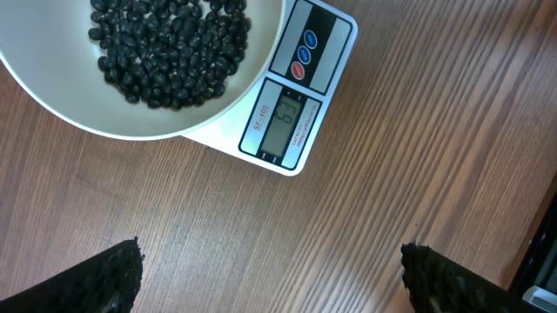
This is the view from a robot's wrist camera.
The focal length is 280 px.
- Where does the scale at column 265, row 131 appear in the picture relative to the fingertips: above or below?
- The scale at column 265, row 131 appears above the fingertips in the picture.
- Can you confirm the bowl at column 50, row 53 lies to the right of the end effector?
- No.
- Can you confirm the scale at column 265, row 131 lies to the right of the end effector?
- No.
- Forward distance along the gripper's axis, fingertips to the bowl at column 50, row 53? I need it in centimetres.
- 12.4 cm.
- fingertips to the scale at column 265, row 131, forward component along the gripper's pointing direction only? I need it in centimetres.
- The scale at column 265, row 131: 16.4 cm.
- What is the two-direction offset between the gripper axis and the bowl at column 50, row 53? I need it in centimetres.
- The gripper should go 15.0 cm left and 5.3 cm up.
